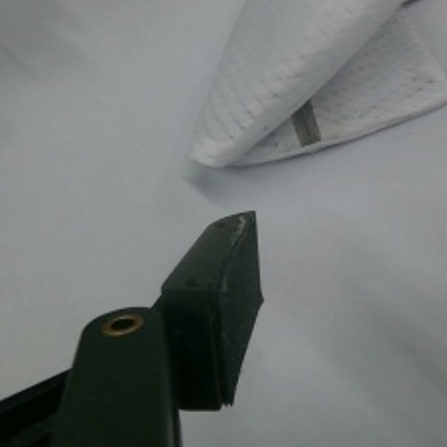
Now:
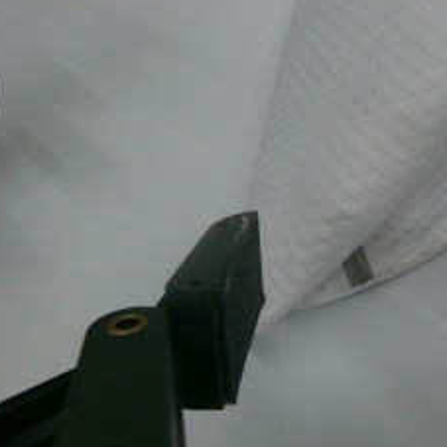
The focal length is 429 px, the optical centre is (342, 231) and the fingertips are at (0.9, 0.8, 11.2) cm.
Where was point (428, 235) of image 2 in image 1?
[373, 113]
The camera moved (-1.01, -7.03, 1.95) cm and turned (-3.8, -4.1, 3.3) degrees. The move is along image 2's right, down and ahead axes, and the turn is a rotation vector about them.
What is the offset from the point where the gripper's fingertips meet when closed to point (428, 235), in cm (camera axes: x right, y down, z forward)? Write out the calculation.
Match in image 1: (373, 113)
Lens distortion: small
Corrected for the turn = (373, 113) rotated by (3.8, 4.1, -3.3) degrees = (397, 78)
Shift in y = 78 - 235 = -157 px
Pixels from centre = 78 - 231 = -153 px
Depth = (focal length × move down - pixels from centre × move ahead) / shift = (429 × (-7.03) - (-153) × 1.95) / (-157) = (-3015.87 - (-298.35)) / (-157) = -2717.52 / (-157) = 17.3 cm
Right of the camera = (x - centre x) × depth / focal length = (428 - 342) × 17.3 / 429 = 3.5 cm
Down from the camera = (y - centre y) × depth / focal length = (235 - 231) × 17.3 / 429 = 0.2 cm
From the fingertips = (right, down, depth) - fingertips = (3.5, 0.2, 17.3) - (0.9, 0.8, 11.2) = (2.6, -0.6, 6.1) cm
Would closing now pinch that exact spot? no
